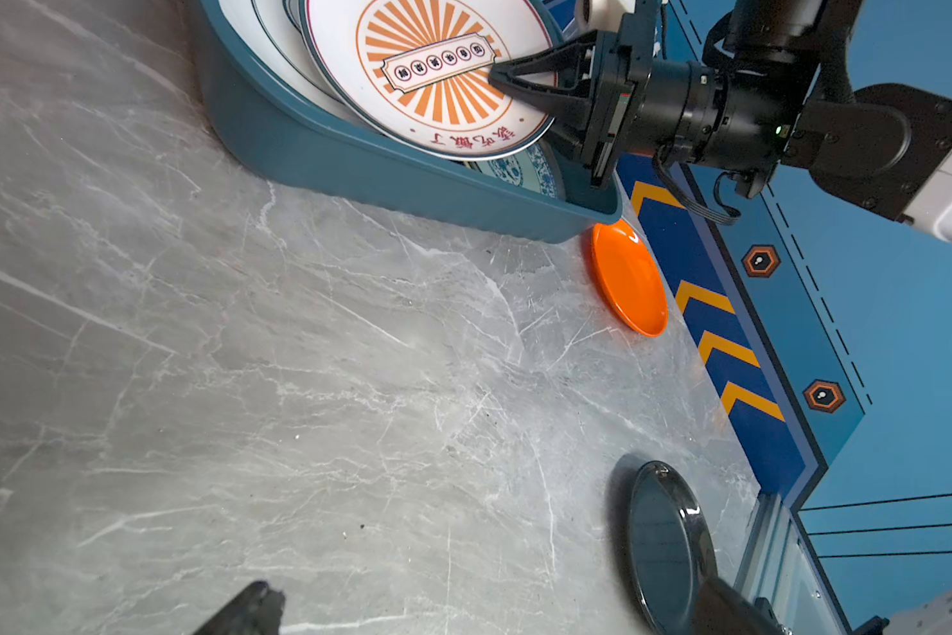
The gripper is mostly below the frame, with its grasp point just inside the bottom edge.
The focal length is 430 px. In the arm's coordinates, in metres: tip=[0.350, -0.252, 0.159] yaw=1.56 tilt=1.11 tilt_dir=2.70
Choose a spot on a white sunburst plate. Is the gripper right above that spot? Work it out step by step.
White sunburst plate: pixel (406, 45)
Going straight down, the gripper lands at: (270, 605)
Gap right in the picture ≈ 0.000 m
Gap up in the picture ≈ 0.312 m
Picture right, in the arm's axes = (cos(yaw), sin(yaw)) = (cos(1.56), sin(1.56)) = (0.011, 1.000)
Picture up, in the arm's axes = (-sin(yaw), cos(yaw)) = (-1.000, 0.011)
Move = gap right · picture right + gap up · picture up = 0.000 · (0.011, 1.000) + 0.312 · (-1.000, 0.011) = (-0.312, 0.003) m
Target = tip + move = (0.350, -0.252) + (-0.312, 0.003) = (0.038, -0.249) m
Distance to move = √((-0.312)² + 0.003²) = 0.312 m
Lined up (within 0.02 m)? 0.312 ≥ 0.02, so no
